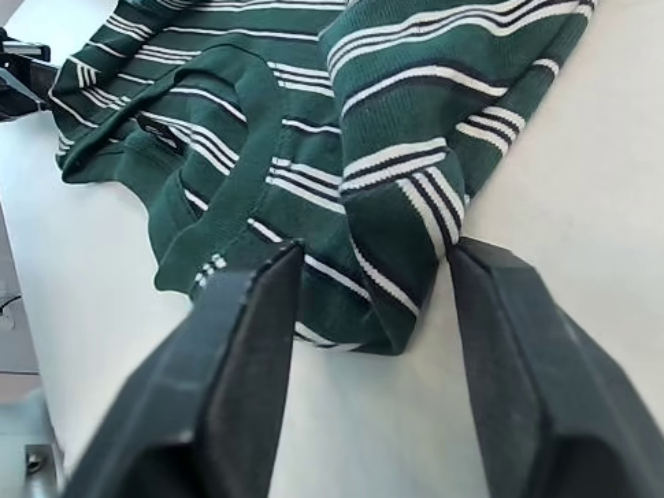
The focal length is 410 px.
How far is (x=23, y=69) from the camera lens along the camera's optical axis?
31.3cm

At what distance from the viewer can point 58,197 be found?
267mm

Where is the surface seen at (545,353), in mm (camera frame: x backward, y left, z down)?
(-57, -31, 15)

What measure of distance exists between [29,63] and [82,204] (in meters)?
0.150

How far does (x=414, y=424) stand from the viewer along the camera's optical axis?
0.102 metres

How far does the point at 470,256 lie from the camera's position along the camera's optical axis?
82 mm

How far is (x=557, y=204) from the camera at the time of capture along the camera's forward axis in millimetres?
100

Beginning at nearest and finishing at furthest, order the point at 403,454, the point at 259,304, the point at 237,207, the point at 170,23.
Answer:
1. the point at 259,304
2. the point at 403,454
3. the point at 237,207
4. the point at 170,23

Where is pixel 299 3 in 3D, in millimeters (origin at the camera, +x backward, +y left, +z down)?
(-188, 15, -111)

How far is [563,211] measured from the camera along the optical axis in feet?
0.326

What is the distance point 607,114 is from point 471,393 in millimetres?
80

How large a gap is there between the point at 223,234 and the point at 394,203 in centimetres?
8.1

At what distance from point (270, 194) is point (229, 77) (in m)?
0.079

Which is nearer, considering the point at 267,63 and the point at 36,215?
the point at 267,63

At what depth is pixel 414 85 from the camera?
104mm

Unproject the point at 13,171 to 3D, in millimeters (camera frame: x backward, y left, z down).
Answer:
(-335, 241, -59)

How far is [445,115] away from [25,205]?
298mm

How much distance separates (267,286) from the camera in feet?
0.252

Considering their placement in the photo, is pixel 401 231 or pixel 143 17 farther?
pixel 143 17

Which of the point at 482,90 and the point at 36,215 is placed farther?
the point at 36,215

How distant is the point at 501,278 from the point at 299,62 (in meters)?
0.136

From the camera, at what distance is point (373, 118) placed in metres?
0.104

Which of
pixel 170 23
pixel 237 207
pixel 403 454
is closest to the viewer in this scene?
pixel 403 454
